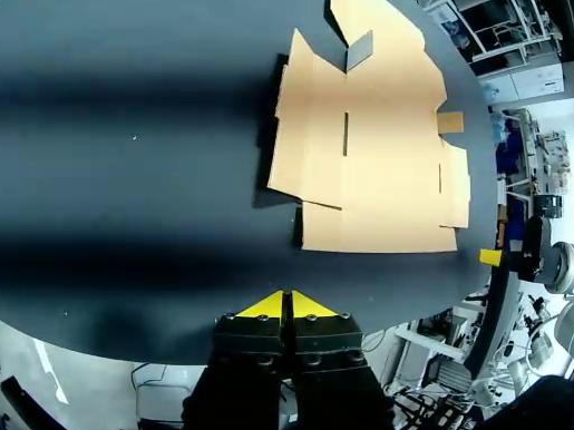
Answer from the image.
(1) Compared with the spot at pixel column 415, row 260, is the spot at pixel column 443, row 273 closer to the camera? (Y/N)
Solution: N
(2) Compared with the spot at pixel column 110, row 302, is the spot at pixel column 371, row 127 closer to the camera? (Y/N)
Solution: N
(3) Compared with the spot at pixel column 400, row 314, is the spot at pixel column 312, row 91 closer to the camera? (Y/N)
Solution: Y
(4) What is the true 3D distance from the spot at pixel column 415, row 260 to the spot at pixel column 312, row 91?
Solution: 22.7 cm
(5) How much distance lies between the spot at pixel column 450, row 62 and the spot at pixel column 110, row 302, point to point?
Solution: 70.5 cm
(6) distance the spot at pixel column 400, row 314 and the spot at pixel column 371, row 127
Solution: 22.4 cm
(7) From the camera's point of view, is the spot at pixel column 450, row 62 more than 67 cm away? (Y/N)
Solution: N
